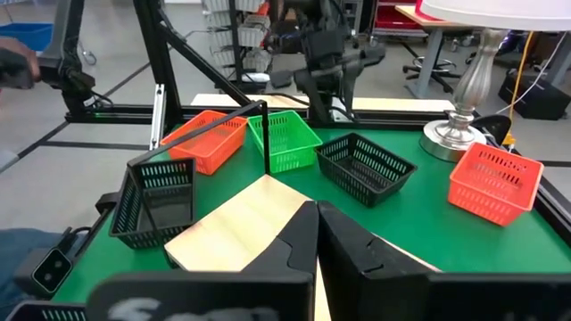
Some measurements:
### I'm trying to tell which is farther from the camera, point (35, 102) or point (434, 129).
point (35, 102)

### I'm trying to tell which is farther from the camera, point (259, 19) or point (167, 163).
point (259, 19)

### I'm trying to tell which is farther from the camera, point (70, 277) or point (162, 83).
point (162, 83)

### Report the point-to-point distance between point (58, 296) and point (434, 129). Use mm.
approximately 694 mm

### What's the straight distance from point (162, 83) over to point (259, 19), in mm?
approximately 2432 mm

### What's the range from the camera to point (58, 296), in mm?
approximately 360 mm

